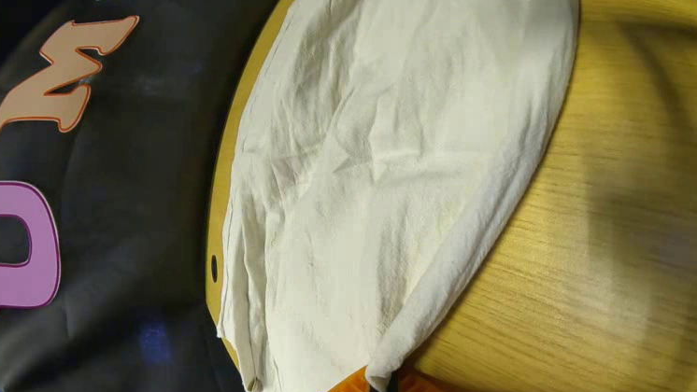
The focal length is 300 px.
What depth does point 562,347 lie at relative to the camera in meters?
0.06

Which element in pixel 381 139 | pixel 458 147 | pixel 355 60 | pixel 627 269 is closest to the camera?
pixel 627 269

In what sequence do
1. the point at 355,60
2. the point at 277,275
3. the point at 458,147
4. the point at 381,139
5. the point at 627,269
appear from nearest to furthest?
the point at 627,269
the point at 458,147
the point at 381,139
the point at 355,60
the point at 277,275

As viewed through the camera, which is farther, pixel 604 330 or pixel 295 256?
pixel 295 256

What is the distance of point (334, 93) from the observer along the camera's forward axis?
181 mm

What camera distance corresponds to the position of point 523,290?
81 millimetres

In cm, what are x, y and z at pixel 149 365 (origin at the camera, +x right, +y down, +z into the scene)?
(-45.8, 37.8, 44.4)

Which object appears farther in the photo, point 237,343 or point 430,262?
point 237,343

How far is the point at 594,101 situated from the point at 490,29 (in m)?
0.06

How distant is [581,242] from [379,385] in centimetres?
9.9

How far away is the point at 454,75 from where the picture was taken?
0.369 feet

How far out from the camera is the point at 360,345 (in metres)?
0.13

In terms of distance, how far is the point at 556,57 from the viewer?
2.95 inches

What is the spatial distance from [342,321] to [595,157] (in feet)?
0.47

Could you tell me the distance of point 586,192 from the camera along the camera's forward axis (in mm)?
69

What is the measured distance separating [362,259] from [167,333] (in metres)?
0.63

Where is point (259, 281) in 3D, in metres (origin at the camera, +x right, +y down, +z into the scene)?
(-0.076, 0.077, 0.231)

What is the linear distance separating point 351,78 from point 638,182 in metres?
0.16

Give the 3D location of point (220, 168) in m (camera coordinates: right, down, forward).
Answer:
(-0.242, -0.067, 0.532)

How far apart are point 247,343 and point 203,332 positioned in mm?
455

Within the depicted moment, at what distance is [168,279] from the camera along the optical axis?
53.9 centimetres

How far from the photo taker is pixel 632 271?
0.05 meters

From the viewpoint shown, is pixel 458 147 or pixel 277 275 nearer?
pixel 458 147
